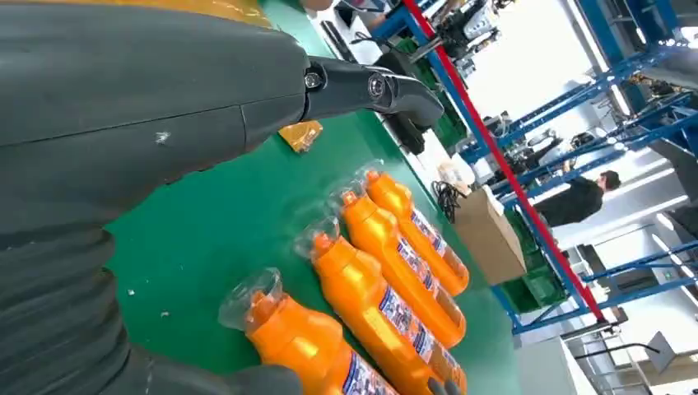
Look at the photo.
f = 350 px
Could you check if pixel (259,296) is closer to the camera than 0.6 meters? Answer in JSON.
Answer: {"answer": true}
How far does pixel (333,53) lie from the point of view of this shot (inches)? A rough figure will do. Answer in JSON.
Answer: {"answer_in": 36}
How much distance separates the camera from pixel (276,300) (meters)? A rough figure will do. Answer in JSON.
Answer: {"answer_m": 0.29}
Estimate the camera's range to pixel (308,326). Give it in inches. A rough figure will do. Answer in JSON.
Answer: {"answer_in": 12}
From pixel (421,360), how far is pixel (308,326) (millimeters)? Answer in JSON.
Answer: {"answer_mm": 177}
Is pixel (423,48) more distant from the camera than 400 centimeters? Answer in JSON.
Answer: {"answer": false}
